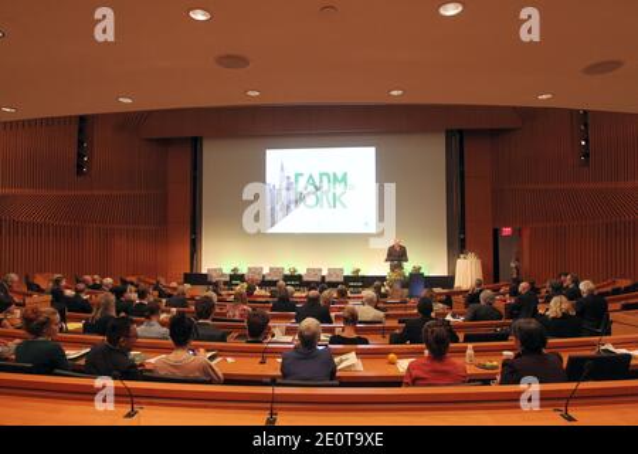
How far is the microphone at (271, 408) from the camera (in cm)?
209.5
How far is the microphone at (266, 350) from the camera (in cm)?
372.4
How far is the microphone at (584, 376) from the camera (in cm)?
212.8
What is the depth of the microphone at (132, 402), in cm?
216.4
